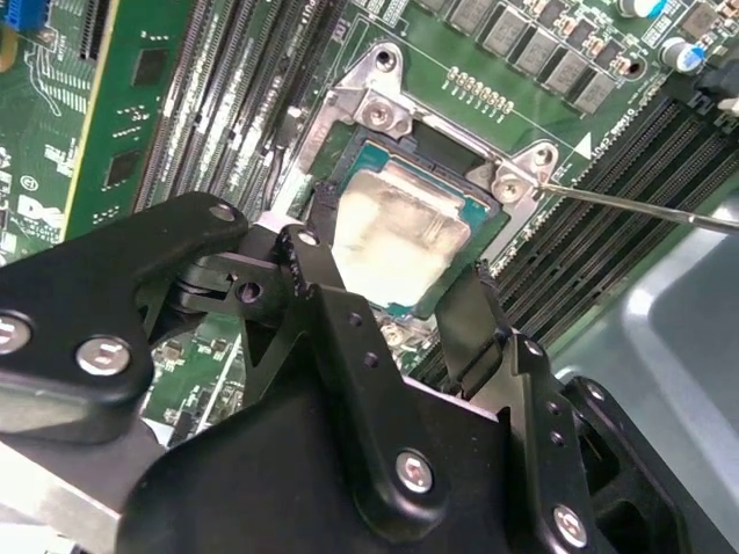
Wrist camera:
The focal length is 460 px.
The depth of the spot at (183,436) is 219 mm.
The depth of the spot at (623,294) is 170 mm.
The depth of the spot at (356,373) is 73 mm.
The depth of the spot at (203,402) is 209 mm.
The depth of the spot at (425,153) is 139 mm.
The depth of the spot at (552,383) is 109 mm.
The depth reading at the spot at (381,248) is 152 mm.
